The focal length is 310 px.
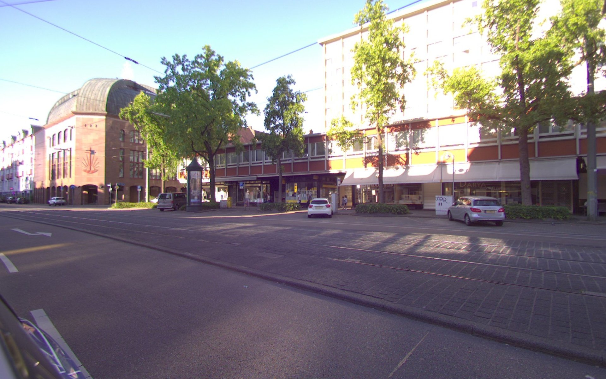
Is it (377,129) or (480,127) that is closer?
(480,127)

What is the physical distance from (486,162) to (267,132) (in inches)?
734

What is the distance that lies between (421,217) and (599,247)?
13.4 meters

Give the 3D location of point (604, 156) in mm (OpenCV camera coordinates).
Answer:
(19623, -1957, 20161)

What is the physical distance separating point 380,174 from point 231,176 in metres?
22.6

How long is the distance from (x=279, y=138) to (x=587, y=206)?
23309 millimetres

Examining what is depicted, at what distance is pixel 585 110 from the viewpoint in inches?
623

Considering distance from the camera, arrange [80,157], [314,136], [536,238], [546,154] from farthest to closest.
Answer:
[80,157], [314,136], [546,154], [536,238]

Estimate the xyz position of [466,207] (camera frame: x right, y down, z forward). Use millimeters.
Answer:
(9294, 1041, 17434)

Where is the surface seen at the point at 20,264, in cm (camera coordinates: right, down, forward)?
(-593, 157, 671)

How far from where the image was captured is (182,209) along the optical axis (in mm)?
33200

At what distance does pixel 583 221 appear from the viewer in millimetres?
17066

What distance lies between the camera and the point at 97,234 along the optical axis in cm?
1164

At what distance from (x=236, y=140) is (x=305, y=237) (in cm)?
2843

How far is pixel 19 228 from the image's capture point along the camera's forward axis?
589 inches

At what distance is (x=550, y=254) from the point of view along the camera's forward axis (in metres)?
7.20

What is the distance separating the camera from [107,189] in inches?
2254

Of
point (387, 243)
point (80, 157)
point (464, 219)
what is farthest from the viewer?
point (80, 157)

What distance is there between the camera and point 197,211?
31.7 m

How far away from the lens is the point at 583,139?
68.8ft

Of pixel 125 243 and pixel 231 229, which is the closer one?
pixel 125 243

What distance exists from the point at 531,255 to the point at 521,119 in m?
13.6

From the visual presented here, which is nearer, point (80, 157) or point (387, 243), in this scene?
point (387, 243)
